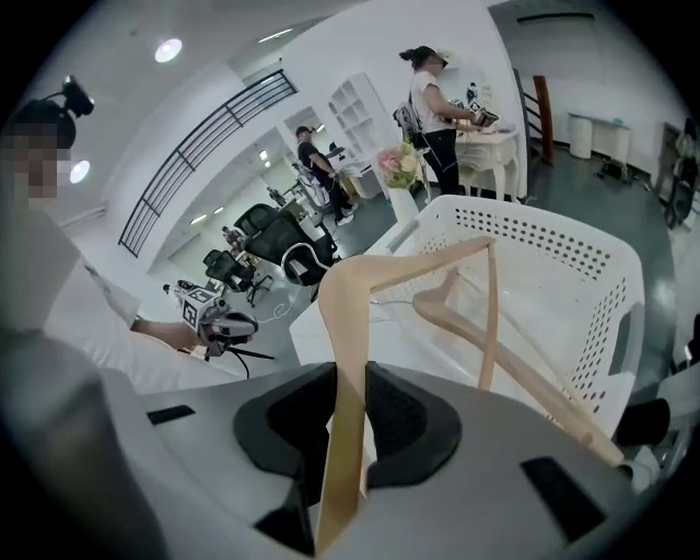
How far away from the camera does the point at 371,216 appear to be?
2536mm

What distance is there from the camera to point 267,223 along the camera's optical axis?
1.043 meters

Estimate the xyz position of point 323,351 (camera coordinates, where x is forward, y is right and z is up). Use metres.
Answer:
(0.484, -0.087, -0.216)

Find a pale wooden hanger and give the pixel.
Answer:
(348, 328)

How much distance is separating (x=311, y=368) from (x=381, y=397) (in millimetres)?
46

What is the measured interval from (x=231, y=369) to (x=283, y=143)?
5093mm

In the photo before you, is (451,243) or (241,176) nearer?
(451,243)

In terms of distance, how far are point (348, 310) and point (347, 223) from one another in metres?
2.859

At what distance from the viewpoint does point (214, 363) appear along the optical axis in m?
2.296

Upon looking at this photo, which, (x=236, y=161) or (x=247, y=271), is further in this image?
(x=236, y=161)

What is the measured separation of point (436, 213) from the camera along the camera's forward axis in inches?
11.55

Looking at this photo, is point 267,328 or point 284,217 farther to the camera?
point 267,328

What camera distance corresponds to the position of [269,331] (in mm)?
2013

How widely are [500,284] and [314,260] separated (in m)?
1.312

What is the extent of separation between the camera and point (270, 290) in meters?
2.739

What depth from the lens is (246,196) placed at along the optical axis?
3984 mm

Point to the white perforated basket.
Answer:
[569,263]

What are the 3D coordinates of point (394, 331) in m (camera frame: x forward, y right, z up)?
(0.405, 0.110, -0.128)

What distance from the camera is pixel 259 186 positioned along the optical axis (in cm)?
398.1
